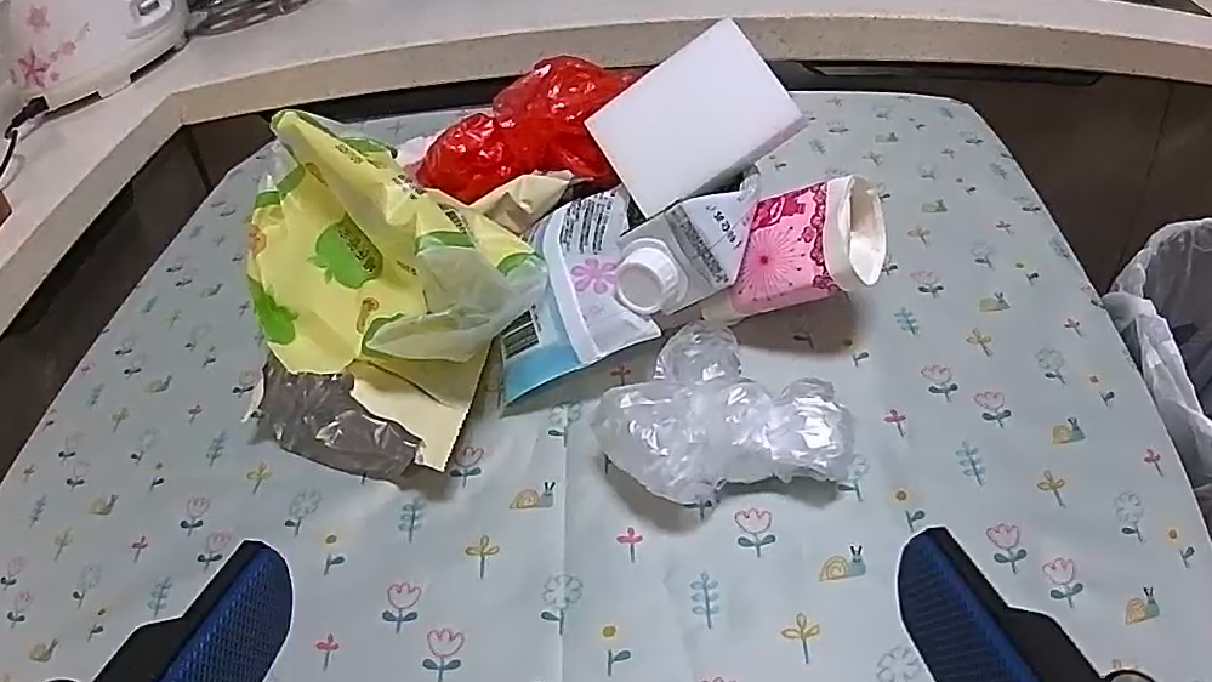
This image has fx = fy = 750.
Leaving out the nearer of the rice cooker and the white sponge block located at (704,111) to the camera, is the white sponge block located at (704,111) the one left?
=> no
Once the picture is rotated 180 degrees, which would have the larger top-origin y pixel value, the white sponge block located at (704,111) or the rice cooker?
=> the rice cooker
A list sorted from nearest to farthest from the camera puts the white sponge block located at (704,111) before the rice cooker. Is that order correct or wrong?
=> correct
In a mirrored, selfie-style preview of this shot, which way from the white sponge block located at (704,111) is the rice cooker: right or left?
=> right
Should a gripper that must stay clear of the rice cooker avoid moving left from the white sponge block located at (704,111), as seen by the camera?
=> yes
